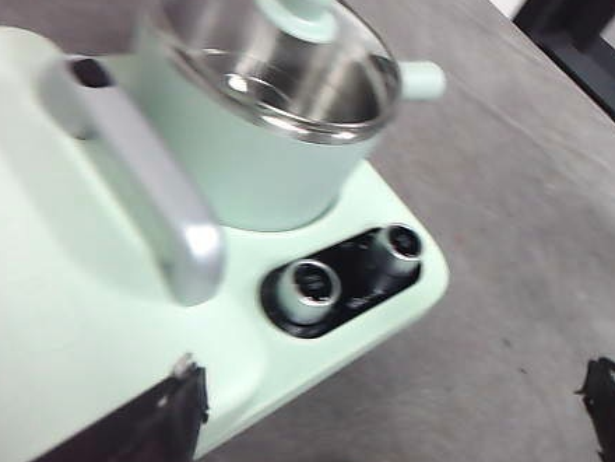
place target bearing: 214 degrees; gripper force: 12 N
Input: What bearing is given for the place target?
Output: The place target bearing is 214 degrees.
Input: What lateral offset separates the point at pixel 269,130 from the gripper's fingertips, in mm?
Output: 68 millimeters left
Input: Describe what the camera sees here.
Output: A pale mint-green appliance sits on a grey surface, with a matching pot and a clear lid on its corner. Two round knobs sit in a black panel at the front, and a silvery handle runs across the lighter part on the left. Dark gripper parts show at the lower edges, and the picture is a little blurry.
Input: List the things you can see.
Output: mint-green appliance, pot with clear lid, two knobs, silvery handle, grey surface, dark gripper parts
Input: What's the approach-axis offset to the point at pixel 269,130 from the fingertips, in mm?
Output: 221 millimeters
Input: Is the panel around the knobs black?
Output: Yes, the knobs sit in a black panel.
